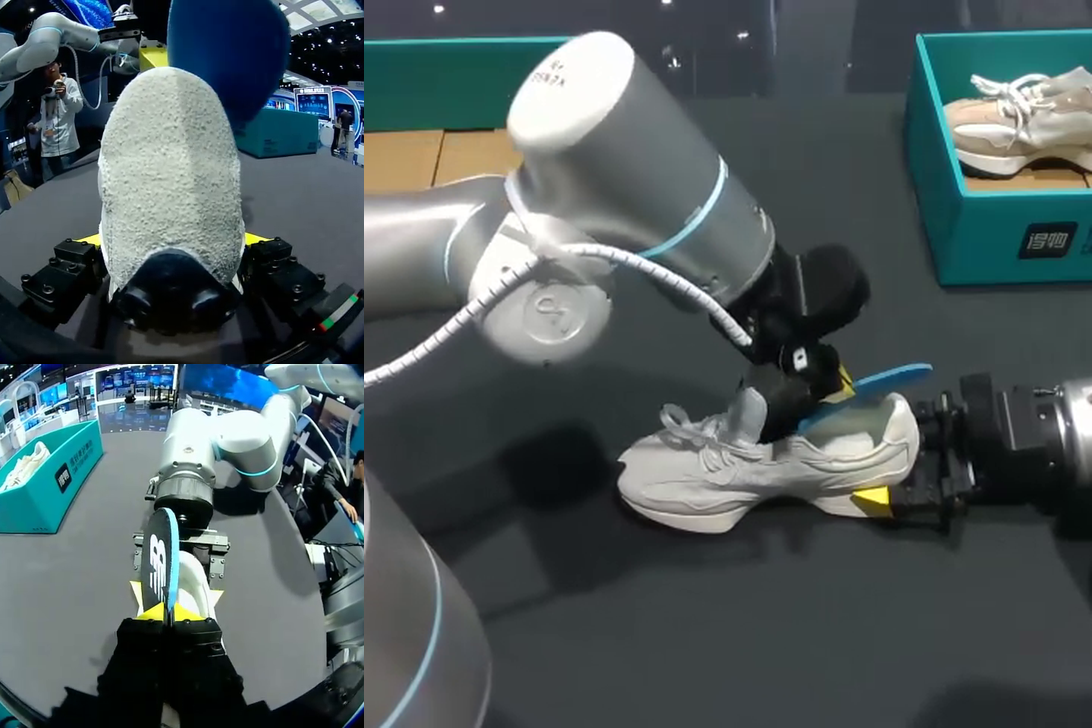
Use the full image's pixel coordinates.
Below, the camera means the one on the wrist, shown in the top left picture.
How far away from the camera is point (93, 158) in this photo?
0.566 m

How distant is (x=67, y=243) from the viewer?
71mm

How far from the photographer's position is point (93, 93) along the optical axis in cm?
207.5

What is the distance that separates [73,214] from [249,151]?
46.4cm

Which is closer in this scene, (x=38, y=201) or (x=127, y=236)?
(x=127, y=236)

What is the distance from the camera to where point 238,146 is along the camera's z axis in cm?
51.3

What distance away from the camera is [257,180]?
278 mm

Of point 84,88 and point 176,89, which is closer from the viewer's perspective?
point 176,89

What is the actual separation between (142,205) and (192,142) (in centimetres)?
3.1

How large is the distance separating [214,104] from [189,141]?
0.023 m

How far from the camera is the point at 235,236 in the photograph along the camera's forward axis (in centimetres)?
6.7

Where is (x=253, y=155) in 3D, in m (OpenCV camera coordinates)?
(0.210, -0.074, 0.433)

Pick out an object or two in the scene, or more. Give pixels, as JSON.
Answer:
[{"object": "insole", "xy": [227, 52]}]

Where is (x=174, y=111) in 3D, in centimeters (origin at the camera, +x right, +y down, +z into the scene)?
(-0.3, -2.9, 6.2)

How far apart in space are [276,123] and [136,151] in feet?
1.447

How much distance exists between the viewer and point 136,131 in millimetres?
62

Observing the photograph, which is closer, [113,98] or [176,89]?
[176,89]

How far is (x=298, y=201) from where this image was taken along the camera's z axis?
189mm
